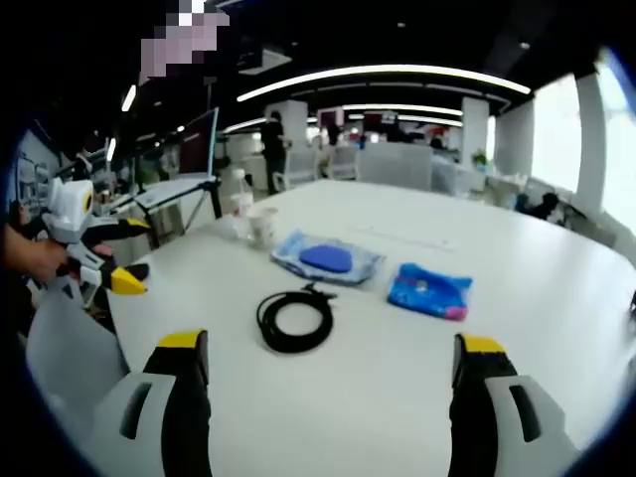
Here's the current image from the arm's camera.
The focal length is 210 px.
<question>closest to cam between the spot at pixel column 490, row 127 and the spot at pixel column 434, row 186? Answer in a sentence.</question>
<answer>It looks like the spot at pixel column 434, row 186 is nearer.</answer>
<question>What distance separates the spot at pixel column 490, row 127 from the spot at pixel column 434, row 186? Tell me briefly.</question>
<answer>Roughly 471.2 cm in a straight line.</answer>
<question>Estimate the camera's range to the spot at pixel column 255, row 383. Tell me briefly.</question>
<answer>Maybe 18.9 cm.</answer>
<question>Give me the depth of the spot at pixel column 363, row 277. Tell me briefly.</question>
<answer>About 34.0 cm from the camera.</answer>
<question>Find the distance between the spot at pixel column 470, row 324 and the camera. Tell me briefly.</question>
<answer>Roughly 24.5 cm.</answer>
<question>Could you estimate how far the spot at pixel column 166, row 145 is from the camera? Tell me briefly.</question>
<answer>About 350.4 cm.</answer>
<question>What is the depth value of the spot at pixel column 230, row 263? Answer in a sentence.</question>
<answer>I'd say 41.7 cm.</answer>
